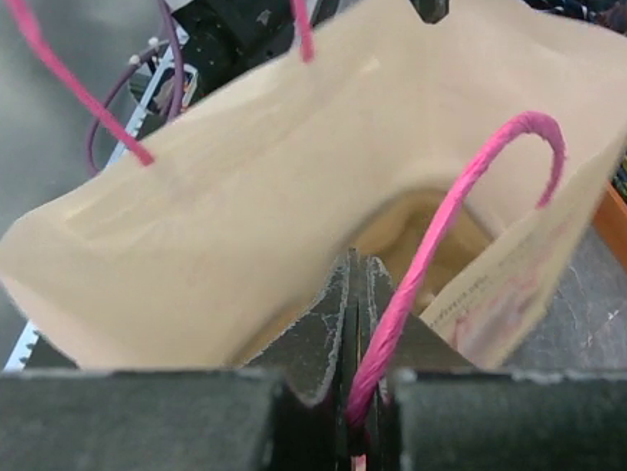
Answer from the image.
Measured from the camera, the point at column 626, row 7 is 20 in away.
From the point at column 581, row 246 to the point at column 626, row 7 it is 10 in.
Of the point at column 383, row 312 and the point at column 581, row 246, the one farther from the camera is the point at column 581, row 246.
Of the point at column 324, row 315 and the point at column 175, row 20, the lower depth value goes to the point at column 324, row 315.
